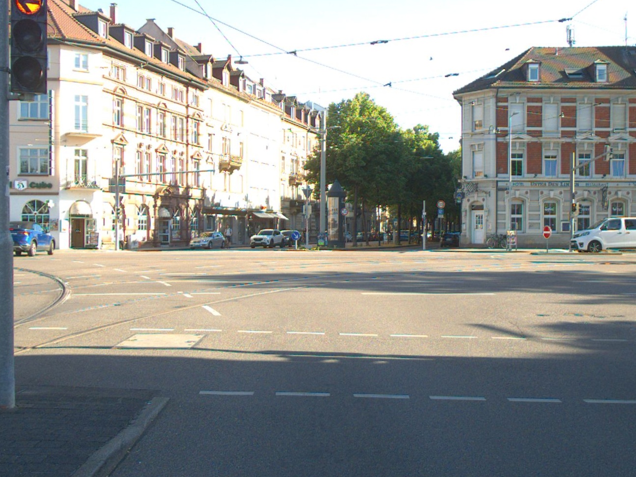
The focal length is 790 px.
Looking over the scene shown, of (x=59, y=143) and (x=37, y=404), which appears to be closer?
(x=37, y=404)

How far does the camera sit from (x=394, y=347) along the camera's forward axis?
9672 mm

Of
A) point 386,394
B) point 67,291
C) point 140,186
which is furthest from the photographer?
point 140,186

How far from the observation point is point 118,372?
781 cm

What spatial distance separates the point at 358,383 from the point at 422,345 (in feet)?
8.38

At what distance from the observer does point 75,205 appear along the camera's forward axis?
57625 millimetres

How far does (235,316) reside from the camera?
1231cm

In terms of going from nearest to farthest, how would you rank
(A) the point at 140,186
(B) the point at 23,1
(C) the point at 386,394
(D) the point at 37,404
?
1. (B) the point at 23,1
2. (D) the point at 37,404
3. (C) the point at 386,394
4. (A) the point at 140,186

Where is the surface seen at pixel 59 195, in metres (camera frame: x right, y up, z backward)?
(-18.70, 2.96, -57.40)

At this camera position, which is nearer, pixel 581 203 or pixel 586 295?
pixel 586 295

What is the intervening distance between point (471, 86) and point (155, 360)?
54.2 m

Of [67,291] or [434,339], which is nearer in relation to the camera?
[434,339]

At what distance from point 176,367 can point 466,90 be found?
176 feet

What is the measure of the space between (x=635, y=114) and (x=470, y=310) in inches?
1948

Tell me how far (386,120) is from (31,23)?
6463 centimetres

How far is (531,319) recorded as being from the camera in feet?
41.3

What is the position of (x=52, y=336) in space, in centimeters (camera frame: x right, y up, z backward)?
(-336, -117, -1007)

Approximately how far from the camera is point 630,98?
57.7 metres

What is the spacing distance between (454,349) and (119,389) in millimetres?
4319

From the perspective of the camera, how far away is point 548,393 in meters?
7.33

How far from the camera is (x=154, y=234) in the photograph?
67492 millimetres

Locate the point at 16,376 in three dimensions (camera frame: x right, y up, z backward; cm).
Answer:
(-235, -103, -621)

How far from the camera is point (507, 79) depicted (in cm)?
5804
